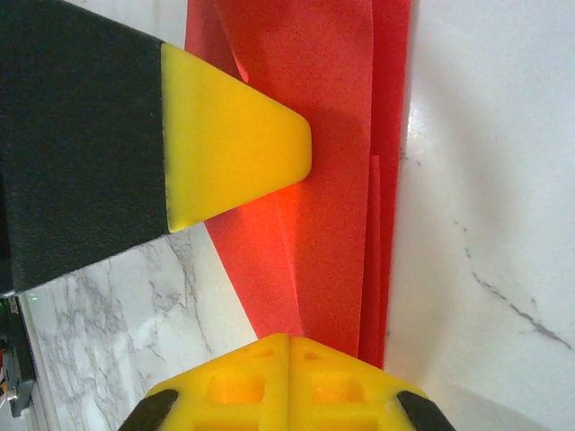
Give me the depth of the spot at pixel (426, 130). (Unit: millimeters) 77 mm
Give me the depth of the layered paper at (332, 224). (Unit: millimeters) 90 mm
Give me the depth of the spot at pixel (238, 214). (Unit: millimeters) 118 mm
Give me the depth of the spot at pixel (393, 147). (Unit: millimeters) 80 mm
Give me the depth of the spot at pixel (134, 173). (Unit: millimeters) 65 mm
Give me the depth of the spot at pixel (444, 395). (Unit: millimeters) 75 mm
